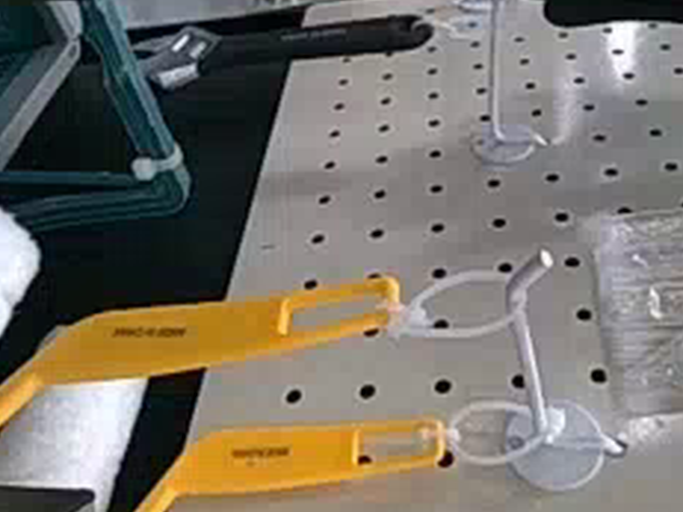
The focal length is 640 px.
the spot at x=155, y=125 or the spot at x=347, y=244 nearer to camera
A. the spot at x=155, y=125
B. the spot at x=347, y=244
A.
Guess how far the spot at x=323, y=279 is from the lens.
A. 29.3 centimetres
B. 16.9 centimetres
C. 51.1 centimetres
A.
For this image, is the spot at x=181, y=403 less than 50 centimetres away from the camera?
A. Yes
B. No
A.
